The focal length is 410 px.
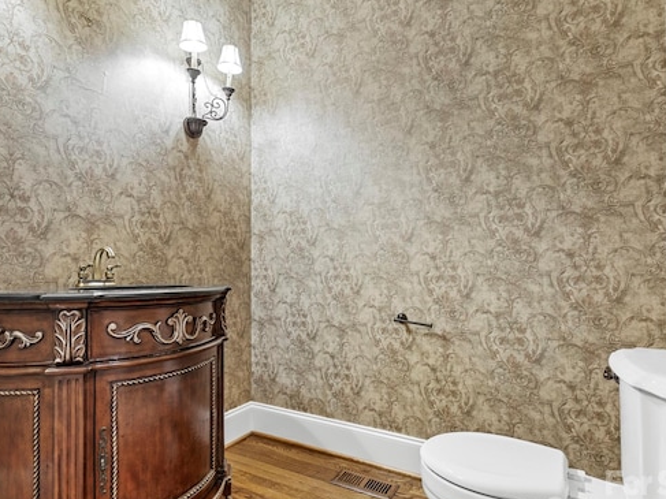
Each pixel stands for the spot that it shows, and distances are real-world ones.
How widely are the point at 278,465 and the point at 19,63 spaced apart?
82.5 inches

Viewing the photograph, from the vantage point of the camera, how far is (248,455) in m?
2.19

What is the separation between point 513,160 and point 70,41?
6.30 feet

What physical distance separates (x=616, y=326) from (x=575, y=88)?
1.00 meters

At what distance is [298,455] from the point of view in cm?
222

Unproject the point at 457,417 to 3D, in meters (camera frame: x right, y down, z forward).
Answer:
(0.59, 0.81, 1.99)

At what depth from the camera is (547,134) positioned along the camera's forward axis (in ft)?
6.04

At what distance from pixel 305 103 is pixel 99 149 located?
46.3 inches

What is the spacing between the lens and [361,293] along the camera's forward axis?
7.31ft

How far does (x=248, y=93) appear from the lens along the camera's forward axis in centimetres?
257

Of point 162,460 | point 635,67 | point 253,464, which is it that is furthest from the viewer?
point 253,464

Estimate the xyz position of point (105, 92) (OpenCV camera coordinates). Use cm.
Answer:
(-98, -68, 173)

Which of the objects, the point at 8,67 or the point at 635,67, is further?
the point at 635,67

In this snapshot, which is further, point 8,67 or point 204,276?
point 204,276

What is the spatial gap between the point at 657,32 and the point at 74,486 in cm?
255

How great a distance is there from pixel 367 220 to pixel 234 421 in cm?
139

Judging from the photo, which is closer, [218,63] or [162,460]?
[162,460]

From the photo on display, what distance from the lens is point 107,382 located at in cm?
114

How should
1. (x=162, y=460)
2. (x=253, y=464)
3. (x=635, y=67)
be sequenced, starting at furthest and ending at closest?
(x=253, y=464) → (x=635, y=67) → (x=162, y=460)

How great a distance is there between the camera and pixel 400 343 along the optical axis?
213cm

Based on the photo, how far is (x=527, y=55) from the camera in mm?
1883

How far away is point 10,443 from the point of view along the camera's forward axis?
1.07m

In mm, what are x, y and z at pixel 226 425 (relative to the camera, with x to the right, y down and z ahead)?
(-600, 990, 2246)
